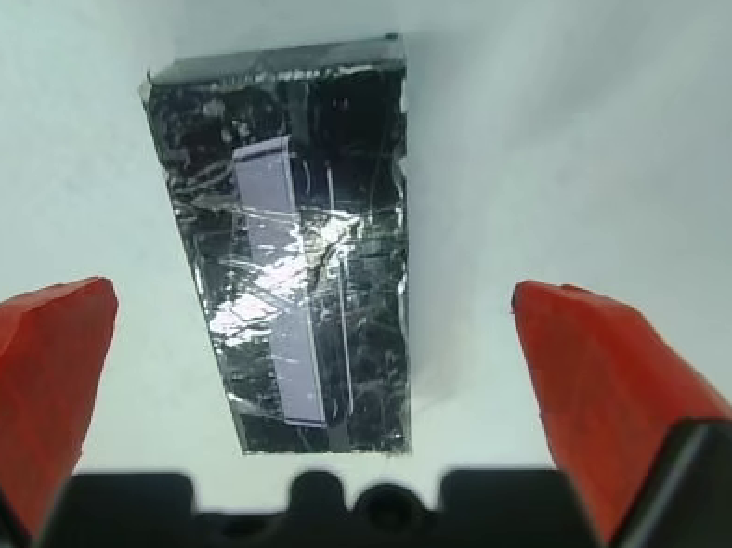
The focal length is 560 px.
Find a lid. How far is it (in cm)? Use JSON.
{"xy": [294, 290], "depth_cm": 15.4}
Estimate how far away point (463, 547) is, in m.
0.05
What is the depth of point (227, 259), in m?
0.15
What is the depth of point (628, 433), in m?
0.08
